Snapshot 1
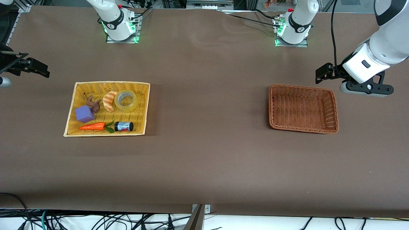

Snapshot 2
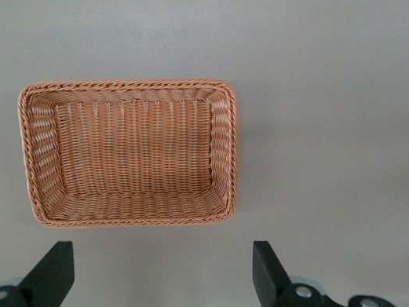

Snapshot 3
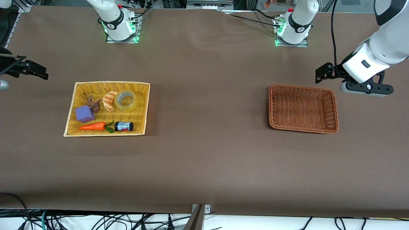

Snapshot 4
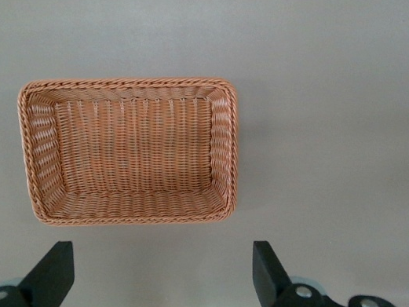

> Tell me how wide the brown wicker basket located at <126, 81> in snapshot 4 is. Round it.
24 cm
